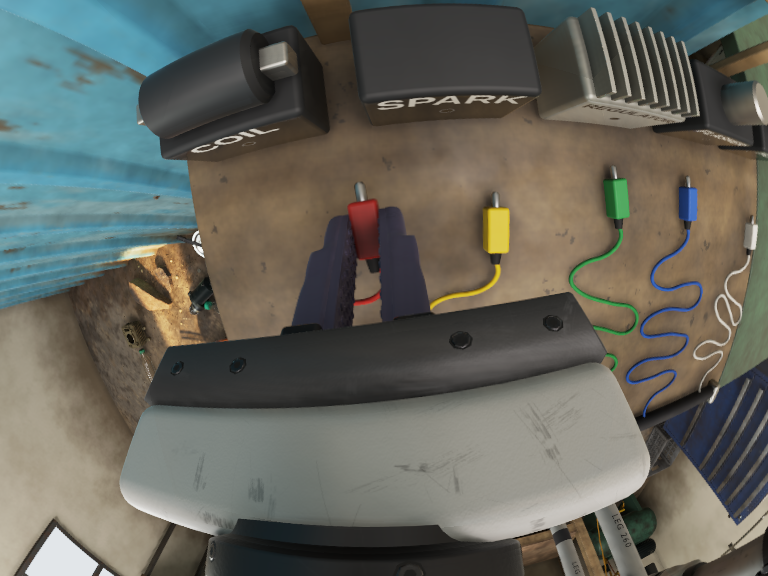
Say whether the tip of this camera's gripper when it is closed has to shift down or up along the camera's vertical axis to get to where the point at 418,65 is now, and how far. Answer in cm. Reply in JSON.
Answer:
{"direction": "up", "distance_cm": 6.5}

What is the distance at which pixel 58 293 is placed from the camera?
1.095m

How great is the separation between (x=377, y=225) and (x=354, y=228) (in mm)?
11

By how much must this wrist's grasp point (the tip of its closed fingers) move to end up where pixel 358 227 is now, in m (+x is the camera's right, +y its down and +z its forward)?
(-0.004, 0.001, -0.008)

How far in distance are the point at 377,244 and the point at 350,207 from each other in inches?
0.85

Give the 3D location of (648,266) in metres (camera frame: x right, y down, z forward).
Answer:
(0.216, -0.018, 0.187)

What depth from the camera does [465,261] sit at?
0.637 ft

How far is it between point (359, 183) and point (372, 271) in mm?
44

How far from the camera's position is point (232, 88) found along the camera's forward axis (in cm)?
9.1

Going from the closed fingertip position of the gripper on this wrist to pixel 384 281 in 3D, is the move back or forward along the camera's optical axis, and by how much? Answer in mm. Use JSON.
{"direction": "back", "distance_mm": 50}

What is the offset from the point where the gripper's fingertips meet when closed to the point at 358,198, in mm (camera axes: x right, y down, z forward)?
(-4, -13, -8)

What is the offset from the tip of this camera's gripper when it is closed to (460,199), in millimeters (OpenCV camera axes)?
(55, -26, 32)

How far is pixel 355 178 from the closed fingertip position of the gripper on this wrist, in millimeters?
49

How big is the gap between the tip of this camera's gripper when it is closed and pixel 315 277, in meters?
0.052

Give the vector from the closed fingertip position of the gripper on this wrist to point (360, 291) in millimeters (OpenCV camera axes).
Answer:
(-8, 32, 54)

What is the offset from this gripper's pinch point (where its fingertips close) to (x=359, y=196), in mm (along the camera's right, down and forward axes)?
(-4, -14, -9)

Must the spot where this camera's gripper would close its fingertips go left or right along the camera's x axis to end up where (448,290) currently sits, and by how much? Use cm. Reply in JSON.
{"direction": "right", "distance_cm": 5.1}

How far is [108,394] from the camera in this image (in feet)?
4.644

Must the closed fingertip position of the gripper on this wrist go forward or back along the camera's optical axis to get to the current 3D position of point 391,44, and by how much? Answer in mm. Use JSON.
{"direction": "back", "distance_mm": 47}

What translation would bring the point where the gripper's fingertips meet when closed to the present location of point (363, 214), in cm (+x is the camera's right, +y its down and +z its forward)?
(-0.2, -0.5, -1.0)
